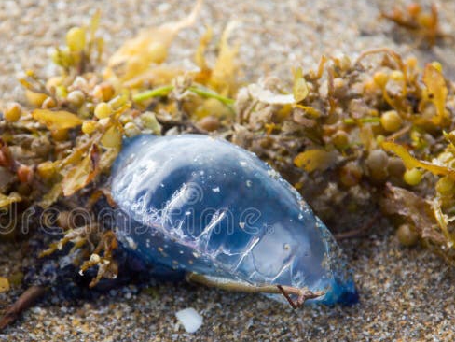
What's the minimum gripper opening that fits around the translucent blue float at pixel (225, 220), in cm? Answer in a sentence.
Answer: In reality, the translucent blue float at pixel (225, 220) is 4.1cm wide.
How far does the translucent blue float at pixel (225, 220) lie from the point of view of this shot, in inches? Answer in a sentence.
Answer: The distance from the camera to the translucent blue float at pixel (225, 220) is 13.1in.
